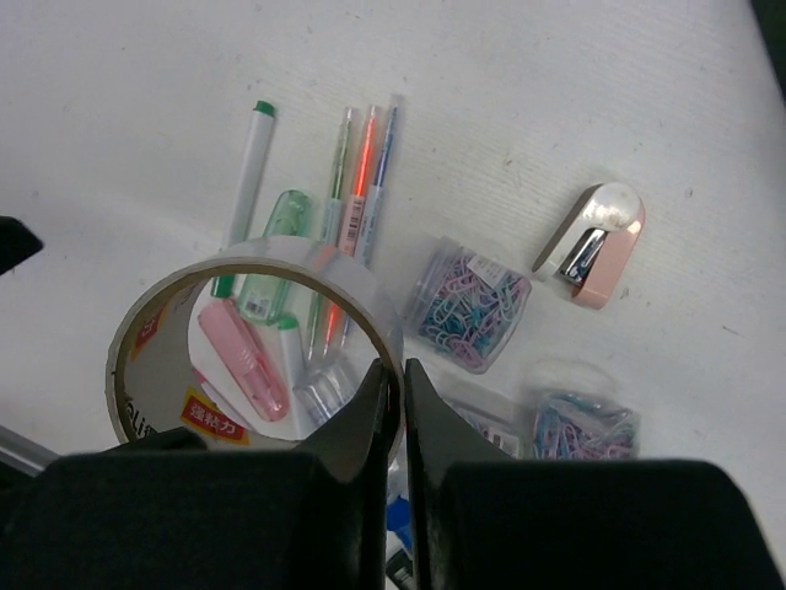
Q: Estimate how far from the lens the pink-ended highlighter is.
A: 301 mm
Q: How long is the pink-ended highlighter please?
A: 83 mm
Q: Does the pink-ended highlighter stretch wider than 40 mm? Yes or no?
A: no
